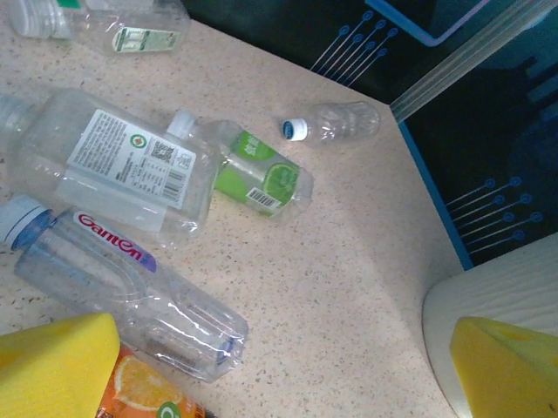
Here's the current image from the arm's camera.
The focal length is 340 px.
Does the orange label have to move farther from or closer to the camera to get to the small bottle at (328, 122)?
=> farther
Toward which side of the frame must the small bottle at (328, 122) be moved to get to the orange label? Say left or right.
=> left
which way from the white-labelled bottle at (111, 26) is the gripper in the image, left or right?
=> right
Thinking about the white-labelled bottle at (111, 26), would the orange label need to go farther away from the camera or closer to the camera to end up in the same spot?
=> farther
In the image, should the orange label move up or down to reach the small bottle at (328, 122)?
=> up
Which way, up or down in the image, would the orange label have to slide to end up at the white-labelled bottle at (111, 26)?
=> up
